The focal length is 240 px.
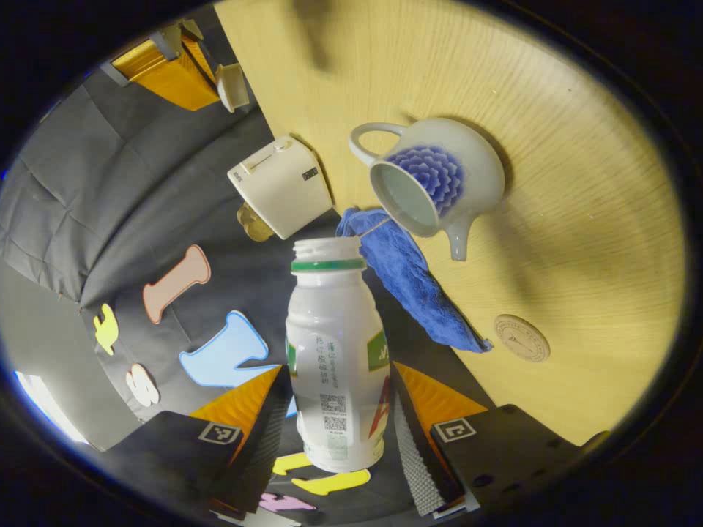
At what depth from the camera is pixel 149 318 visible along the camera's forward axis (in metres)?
0.550

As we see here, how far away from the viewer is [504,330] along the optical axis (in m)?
0.239

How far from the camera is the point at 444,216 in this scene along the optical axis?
0.341 ft

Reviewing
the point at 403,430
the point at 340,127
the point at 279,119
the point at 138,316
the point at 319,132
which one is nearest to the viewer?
the point at 403,430

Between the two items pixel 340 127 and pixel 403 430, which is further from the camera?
pixel 340 127

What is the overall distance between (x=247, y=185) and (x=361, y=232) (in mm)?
225

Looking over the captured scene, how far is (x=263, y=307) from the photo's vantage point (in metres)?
0.541

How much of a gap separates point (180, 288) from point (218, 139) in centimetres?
49.0

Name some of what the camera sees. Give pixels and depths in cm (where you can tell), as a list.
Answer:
- white plastic bottle (335, 343): 9.5 cm
- round brown coaster (522, 339): 20.9 cm
- blue cloth (411, 286): 37.0 cm
- open white teapot (435, 179): 9.3 cm
- teapot lid (231, 86)

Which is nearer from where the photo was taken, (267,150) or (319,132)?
(319,132)

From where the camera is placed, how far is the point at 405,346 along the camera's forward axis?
0.524 m

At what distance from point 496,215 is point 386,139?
0.121 m

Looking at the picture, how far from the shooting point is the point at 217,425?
0.191 ft

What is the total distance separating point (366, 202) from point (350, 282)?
0.293 metres

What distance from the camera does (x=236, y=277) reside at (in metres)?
0.561

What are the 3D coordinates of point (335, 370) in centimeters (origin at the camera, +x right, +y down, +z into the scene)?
(-0.6, 5.5, 9.5)

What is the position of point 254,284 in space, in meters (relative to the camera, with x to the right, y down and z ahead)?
(-0.244, 0.060, 0.553)

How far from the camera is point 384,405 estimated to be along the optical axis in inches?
4.31
